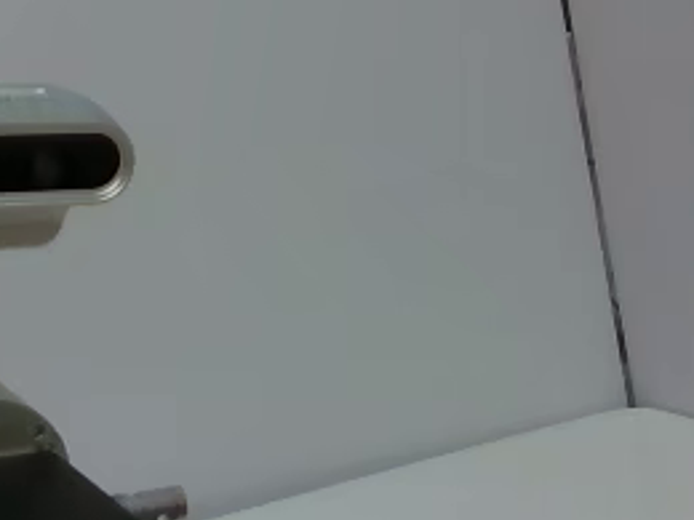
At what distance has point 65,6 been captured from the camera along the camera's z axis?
2.841 ft

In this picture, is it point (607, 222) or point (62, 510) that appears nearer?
point (62, 510)

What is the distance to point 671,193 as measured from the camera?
3.017ft

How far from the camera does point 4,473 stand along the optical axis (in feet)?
1.377

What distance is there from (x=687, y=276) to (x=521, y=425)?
137 millimetres

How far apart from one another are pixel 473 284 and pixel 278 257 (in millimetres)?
122

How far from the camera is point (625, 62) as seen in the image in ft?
3.050

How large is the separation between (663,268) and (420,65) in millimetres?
180

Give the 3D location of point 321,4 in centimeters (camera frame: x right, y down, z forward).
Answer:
(-1.4, -14.5, 91.6)

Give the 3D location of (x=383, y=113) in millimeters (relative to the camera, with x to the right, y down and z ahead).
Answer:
(21, -84, 935)

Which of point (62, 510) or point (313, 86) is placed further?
point (313, 86)

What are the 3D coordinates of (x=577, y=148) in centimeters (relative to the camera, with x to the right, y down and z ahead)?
(13.6, -6.6, 97.9)

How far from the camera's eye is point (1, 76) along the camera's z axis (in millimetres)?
858

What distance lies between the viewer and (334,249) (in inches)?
36.71

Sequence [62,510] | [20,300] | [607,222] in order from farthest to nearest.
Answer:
[607,222], [20,300], [62,510]

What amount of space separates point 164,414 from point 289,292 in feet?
0.330

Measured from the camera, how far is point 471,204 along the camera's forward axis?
0.958 meters

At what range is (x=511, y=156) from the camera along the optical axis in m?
0.964

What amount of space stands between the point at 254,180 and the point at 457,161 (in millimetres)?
124

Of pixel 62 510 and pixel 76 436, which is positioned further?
pixel 76 436

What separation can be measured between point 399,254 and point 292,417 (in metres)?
0.113

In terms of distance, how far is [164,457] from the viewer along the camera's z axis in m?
0.910

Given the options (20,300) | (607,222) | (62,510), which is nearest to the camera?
(62,510)
